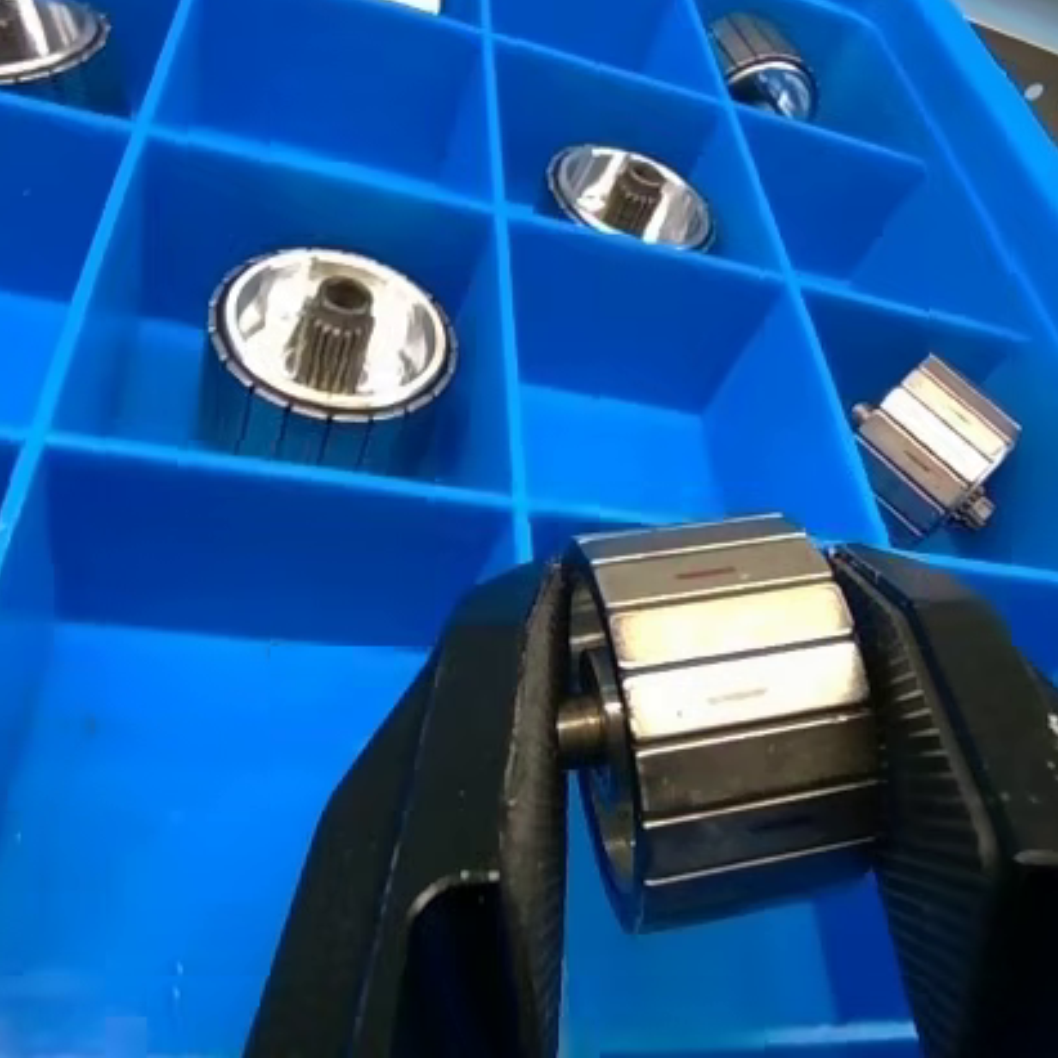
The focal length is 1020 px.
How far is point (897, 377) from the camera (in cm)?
19.0
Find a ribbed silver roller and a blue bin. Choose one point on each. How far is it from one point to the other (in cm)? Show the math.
Ribbed silver roller: at (328, 348), depth ≈ 13.9 cm
Blue bin: at (150, 634), depth ≈ 12.9 cm
Gap in the image plane ≈ 4.3 cm
Depth gap = 13.9 − 12.9 = 1.0 cm
Straight-line distance = √(gap in the image plane² + depth gap²) = √(4.3² + 1.0²) = 4.4 cm
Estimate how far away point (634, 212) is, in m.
0.190
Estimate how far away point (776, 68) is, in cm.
23.7
